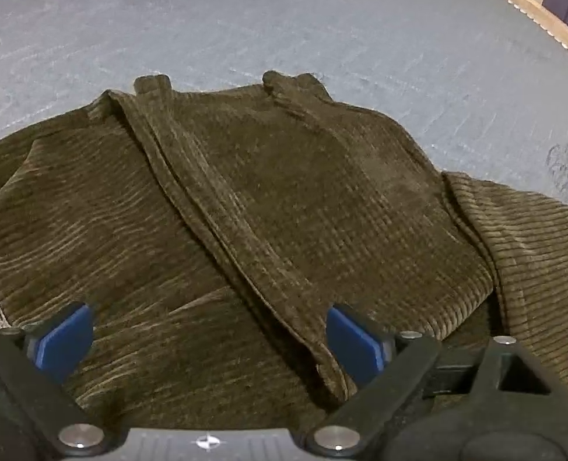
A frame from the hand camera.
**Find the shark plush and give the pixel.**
no shark plush visible

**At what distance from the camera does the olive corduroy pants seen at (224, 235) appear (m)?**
0.276

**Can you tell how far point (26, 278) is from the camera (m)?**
0.243

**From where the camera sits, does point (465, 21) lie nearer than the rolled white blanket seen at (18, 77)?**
rolled white blanket not found

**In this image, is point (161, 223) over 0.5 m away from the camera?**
no

